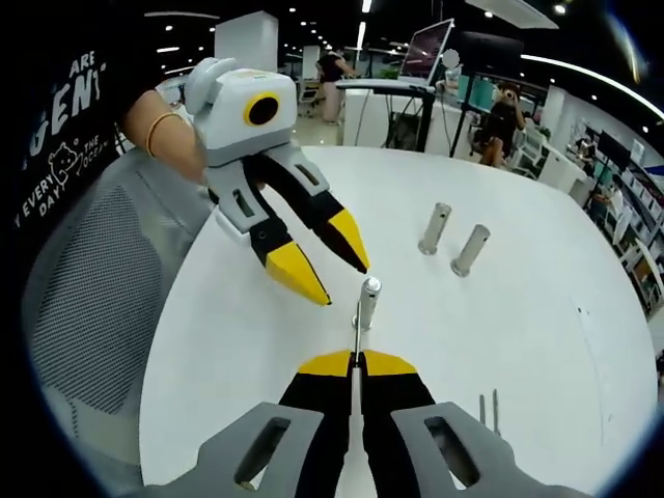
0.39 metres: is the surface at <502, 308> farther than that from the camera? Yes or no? no
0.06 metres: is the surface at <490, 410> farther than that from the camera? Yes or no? yes
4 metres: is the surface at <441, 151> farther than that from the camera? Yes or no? no
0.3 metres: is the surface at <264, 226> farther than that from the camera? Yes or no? no
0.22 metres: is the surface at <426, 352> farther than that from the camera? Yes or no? no
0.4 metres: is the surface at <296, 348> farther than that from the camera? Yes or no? no
